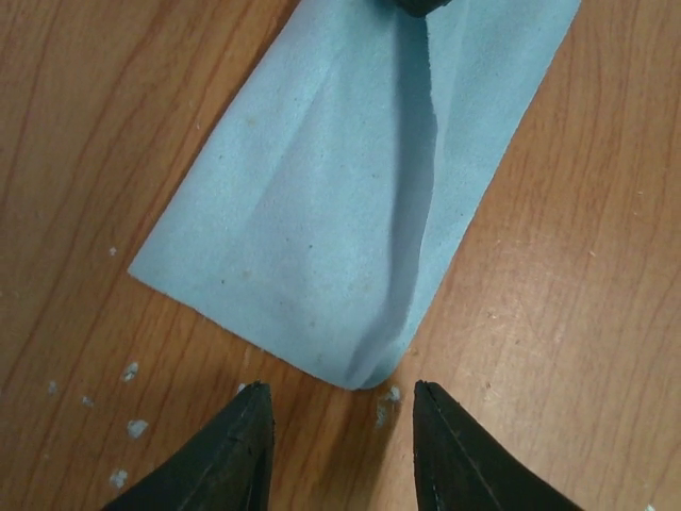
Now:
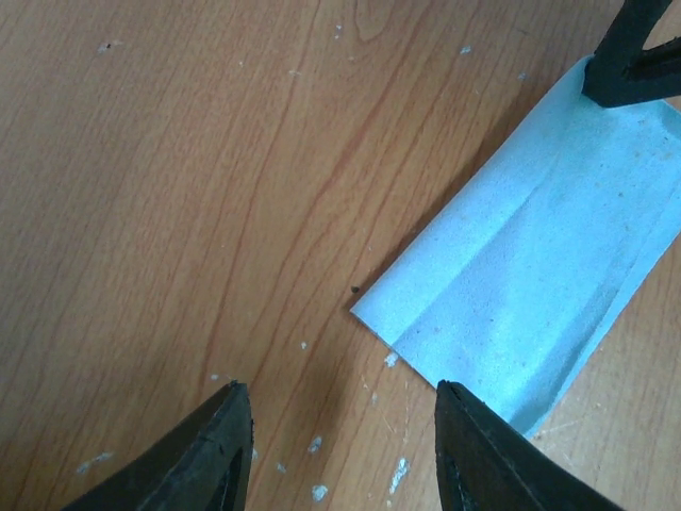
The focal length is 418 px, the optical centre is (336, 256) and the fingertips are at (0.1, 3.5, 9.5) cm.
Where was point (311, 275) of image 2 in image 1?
[121, 162]
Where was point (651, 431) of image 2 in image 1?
[554, 340]
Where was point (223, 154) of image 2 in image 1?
out of view
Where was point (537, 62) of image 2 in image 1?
out of view
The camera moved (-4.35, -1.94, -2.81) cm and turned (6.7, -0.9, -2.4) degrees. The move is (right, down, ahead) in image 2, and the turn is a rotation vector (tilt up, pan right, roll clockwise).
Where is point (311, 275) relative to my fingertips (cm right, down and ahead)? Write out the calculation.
Same point in image 1: (121, 162)
Lens distortion: small
Without the rotation = (121, 162) rotated by (-6.7, 0.9, 2.4) degrees = (136, 204)
Disparity in x = 136 - 311 = -175 px
Pixels from centre = 136 - 336 = -200 px
Depth = (focal length * move right - pixels from centre * move ahead) / disparity = (418 * (-4.35) - (-200) * (-2.81)) / (-175) = (-1818.3 - 562) / (-175) = -2380.3 / (-175) = 13.6 cm
Right of the camera = (x - centre x) * depth / focal length = (311 - 336) * 13.6 / 418 = -0.8 cm
Down from the camera = (y - centre y) * depth / focal length = (275 - 256) * 13.6 / 418 = 0.6 cm
From the fingertips = (right, down, depth) - fingertips = (-0.8, 0.6, 13.6) - (0.1, 3.5, 9.5) = (-0.9, -2.9, 4.1) cm
Between the fingers? no
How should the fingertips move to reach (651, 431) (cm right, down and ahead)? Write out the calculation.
Same point in image 1: (554, 340)
Lens distortion: small
Without the rotation = (554, 340) rotated by (-6.7, 0.9, 2.4) degrees = (565, 403)
Disparity in x = 565 - 651 = -86 px
Pixels from centre = 565 - 336 = 229 px
Depth = (focal length * move right - pixels from centre * move ahead) / disparity = (418 * (-4.35) - 229 * (-2.81)) / (-86) = (-1818.3 - (-643.49)) / (-86) = -1174.81 / (-86) = 13.7 cm
Right of the camera ≈ 10.5 cm
Down from the camera ≈ 5.8 cm
From the fingertips = (right, down, depth) - fingertips = (10.5, 5.8, 13.7) - (0.1, 3.5, 9.5) = (10.4, 2.3, 4.2) cm
Between the fingers? no
